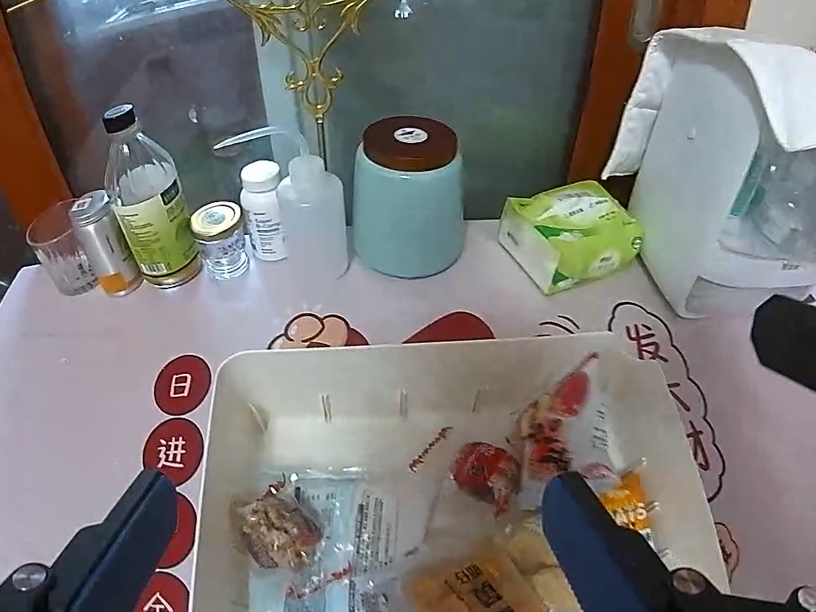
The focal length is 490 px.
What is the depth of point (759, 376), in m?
0.39
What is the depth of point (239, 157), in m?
0.50
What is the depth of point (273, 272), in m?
0.51
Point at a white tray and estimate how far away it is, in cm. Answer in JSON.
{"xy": [354, 406], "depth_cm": 38.3}
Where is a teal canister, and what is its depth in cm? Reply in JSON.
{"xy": [407, 171], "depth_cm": 40.4}
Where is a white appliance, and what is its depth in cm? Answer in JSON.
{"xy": [745, 218], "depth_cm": 37.6}
